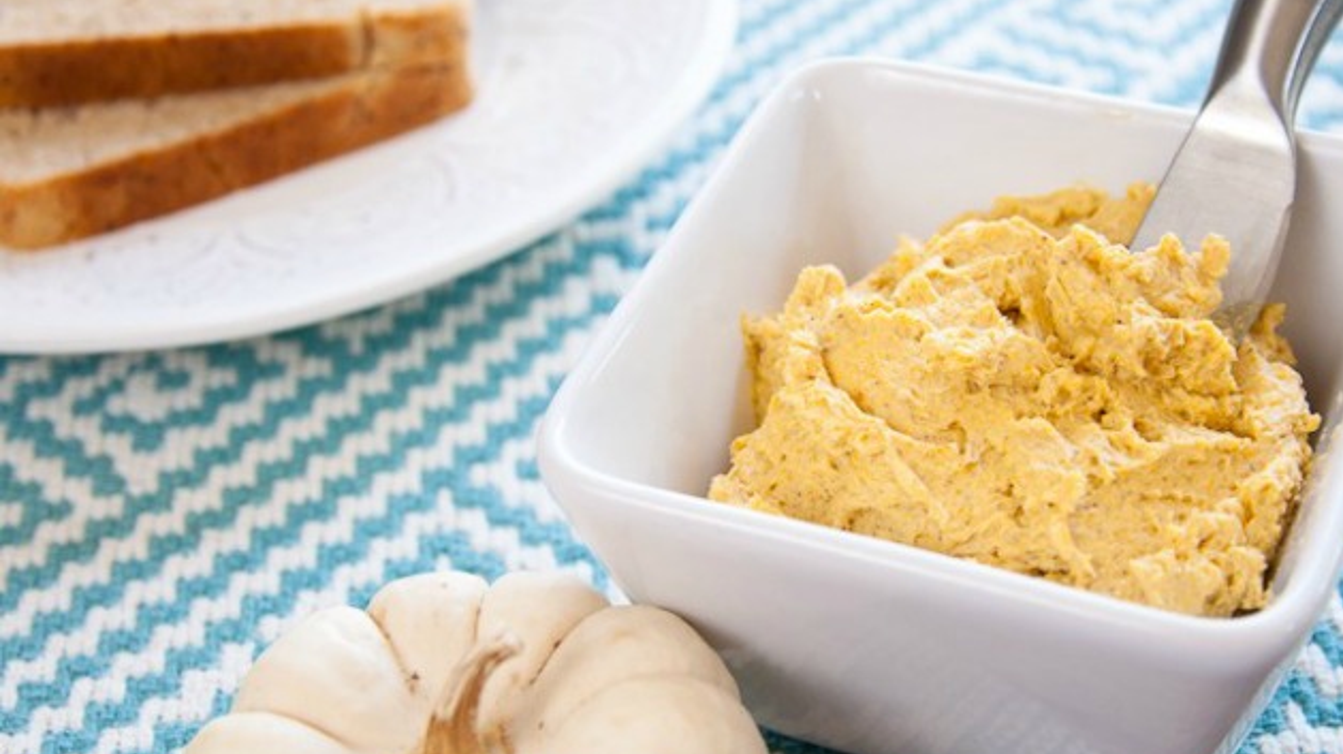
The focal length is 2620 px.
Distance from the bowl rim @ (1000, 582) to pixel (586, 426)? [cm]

Estimated: 6.6 centimeters.

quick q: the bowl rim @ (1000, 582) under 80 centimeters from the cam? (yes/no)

yes

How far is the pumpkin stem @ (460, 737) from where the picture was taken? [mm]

333 millimeters from the camera.

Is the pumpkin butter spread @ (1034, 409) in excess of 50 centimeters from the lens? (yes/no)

no

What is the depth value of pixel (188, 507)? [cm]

It's roughly 43.3 centimeters from the lens.

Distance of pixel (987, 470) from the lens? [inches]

Estimated at 13.7 inches.

